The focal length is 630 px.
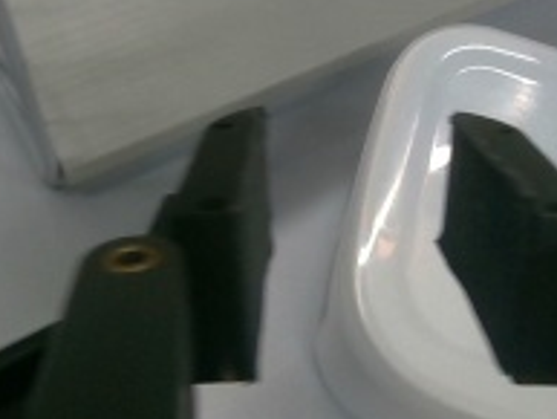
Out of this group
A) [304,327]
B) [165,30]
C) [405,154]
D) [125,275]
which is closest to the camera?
[125,275]

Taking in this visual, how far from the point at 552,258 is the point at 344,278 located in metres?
0.069

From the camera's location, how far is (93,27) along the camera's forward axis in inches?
8.69

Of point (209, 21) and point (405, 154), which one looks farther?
point (209, 21)

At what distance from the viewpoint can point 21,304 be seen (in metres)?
0.190

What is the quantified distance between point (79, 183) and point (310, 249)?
78 mm

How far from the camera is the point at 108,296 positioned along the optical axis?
0.235ft

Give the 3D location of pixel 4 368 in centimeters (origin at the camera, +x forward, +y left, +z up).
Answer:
(7.2, 3.0, -1.8)

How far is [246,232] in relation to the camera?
85mm

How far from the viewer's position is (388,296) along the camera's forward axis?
0.462 feet

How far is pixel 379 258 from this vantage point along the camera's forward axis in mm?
144

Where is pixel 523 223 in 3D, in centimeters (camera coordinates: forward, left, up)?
(8.0, -3.2, -0.2)

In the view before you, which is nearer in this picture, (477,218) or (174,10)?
(477,218)

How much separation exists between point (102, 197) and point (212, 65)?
0.059 m

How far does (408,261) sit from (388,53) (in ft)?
0.405

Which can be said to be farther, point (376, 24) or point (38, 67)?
point (376, 24)

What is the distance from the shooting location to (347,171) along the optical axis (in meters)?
0.226

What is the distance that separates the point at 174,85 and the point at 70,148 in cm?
4.0

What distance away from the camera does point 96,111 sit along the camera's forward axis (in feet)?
0.677

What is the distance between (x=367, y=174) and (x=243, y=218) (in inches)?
3.06

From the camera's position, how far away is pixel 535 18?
275 mm

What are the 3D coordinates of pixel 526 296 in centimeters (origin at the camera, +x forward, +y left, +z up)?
(8.1, -3.3, -1.1)

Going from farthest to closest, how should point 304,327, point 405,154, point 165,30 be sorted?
point 165,30 → point 304,327 → point 405,154
